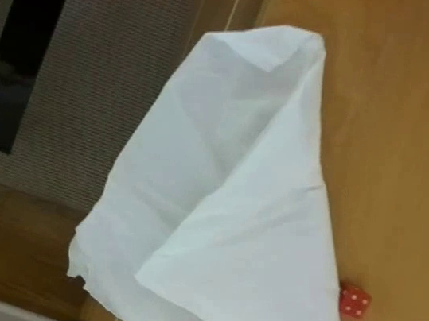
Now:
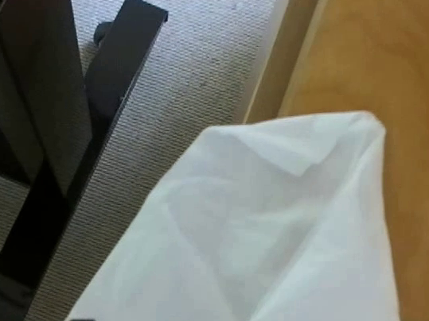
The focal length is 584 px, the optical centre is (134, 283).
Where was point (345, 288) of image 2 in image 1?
[287, 158]
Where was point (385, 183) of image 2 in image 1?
[328, 74]
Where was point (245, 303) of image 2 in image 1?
[226, 161]
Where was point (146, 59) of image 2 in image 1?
out of view
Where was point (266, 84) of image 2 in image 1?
out of view
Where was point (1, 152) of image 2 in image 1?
out of view
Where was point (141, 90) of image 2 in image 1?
out of view
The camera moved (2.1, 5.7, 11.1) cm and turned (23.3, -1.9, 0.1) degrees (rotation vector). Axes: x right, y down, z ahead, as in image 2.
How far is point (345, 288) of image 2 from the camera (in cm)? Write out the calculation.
In image 1: (287, 158)
Lens distortion: small
Corrected for the turn = (287, 158) rotated by (-23.3, 1.9, -0.1) degrees = (308, 399)
Disparity in y = 399 - 288 = 111 px
Pixels from centre = 399 - 283 = 116 px
Depth = (focal length × move down - pixels from centre × move ahead) / disparity = (584 × 5.7 - 116 × 11.1) / 111 = (3328.8 - 1287.6) / 111 = 2041.2 / 111 = 18.4 cm
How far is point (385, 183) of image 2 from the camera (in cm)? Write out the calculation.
In image 1: (328, 74)
Lens distortion: small
Corrected for the turn = (328, 74) rotated by (-23.3, 1.9, -0.1) degrees = (338, 319)
Disparity in y = 319 - 183 = 136 px
Pixels from centre = 319 - 283 = 36 px
Depth = (focal length × move down - pixels from centre × move ahead) / disparity = (584 × 5.7 - 36 × 11.1) / 136 = (3328.8 - 399.6) / 136 = 2929.2 / 136 = 21.5 cm
